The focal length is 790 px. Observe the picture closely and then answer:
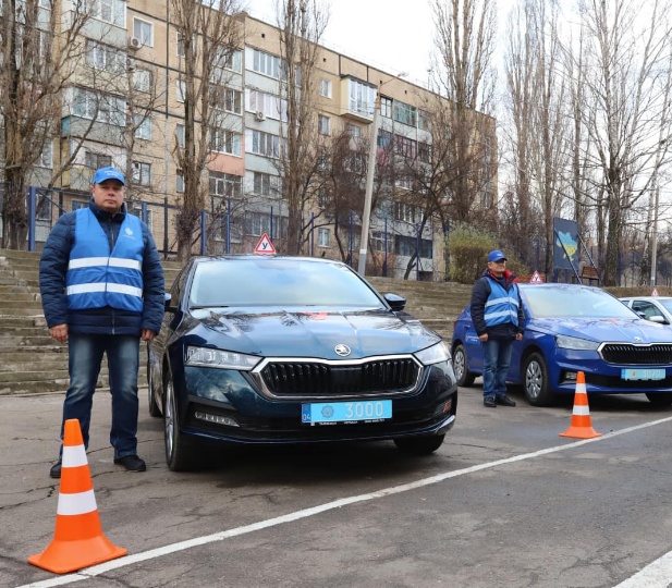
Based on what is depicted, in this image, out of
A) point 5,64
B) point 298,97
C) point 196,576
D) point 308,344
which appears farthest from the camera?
point 298,97

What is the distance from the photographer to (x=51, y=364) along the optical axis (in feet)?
37.9

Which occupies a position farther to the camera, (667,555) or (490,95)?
(490,95)

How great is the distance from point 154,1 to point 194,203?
19100 mm

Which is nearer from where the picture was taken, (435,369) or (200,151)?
(435,369)

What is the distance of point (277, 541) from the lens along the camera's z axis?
12.2ft

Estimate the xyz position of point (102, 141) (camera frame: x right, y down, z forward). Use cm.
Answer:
(-1024, -673, 3466)

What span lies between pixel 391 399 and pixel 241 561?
1.73 meters

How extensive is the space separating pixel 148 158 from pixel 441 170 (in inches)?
587

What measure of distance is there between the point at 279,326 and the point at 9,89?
18291 mm

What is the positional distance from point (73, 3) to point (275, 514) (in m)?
21.8

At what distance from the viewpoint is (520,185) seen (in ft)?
130

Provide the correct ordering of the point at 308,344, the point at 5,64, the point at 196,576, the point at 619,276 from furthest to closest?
1. the point at 619,276
2. the point at 5,64
3. the point at 308,344
4. the point at 196,576

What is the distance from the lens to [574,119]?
3050 cm

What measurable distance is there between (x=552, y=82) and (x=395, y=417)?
3672cm

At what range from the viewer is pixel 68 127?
113ft

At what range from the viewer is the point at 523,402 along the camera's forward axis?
970cm

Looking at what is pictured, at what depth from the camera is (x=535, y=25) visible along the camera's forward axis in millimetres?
39781

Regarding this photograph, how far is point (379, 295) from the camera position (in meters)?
6.46

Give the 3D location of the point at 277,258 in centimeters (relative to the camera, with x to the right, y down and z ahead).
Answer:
(-50, -30, 677)

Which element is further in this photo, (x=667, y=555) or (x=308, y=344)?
(x=308, y=344)

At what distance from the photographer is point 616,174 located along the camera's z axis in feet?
94.4

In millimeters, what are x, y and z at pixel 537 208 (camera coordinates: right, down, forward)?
(10118, -4293, 39594)
